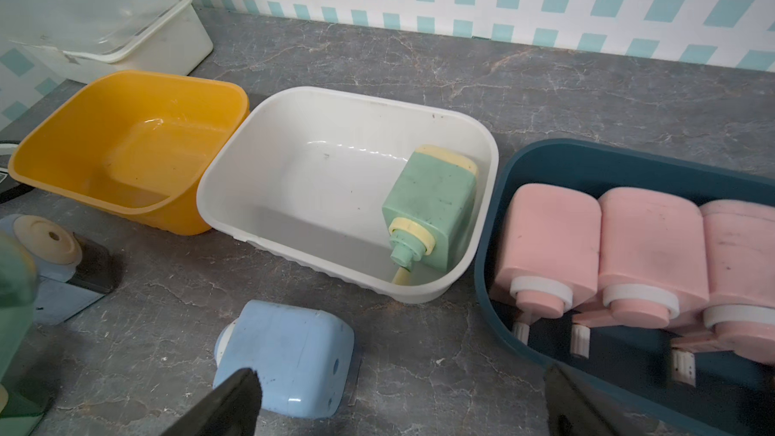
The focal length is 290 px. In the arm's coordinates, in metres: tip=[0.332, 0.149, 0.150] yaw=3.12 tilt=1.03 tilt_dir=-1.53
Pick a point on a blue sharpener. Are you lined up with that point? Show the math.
Blue sharpener: pixel (287, 365)
Going straight down, the gripper lands at: (421, 408)
Error right in the image: about -0.071 m
Error up in the image: about 0.016 m
Image right, in the arm's axes = (cos(yaw), sin(yaw)) = (cos(3.12), sin(3.12)) = (-1.000, 0.022)
Image up, in the arm's axes = (-sin(yaw), cos(yaw)) = (-0.022, -1.000)
Move = error right * image right + error up * image up = -0.071 * (-1.000, 0.022) + 0.016 * (-0.022, -1.000) = (0.071, -0.018) m
Goal = tip + move = (0.332, 0.149) + (0.071, -0.018) = (0.403, 0.131) m
Distance to move = sqrt(0.071^2 + (-0.018)^2) = 0.073 m
Lined up (within 0.02 m)? 0.073 >= 0.02, so no
